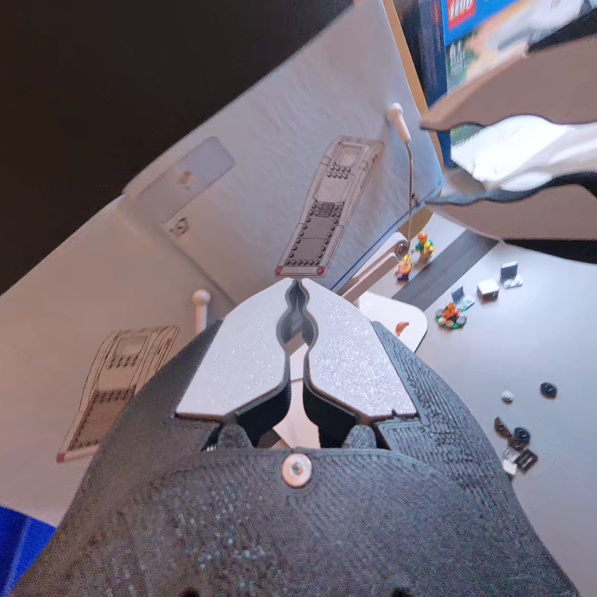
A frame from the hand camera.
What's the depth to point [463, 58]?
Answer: 33.4 cm
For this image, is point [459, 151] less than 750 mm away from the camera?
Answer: Yep
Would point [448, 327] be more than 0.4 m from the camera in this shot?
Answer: Nope
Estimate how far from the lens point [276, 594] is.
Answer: 3.6 cm
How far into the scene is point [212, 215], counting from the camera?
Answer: 14.5 cm
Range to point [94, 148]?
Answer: 12.3 cm
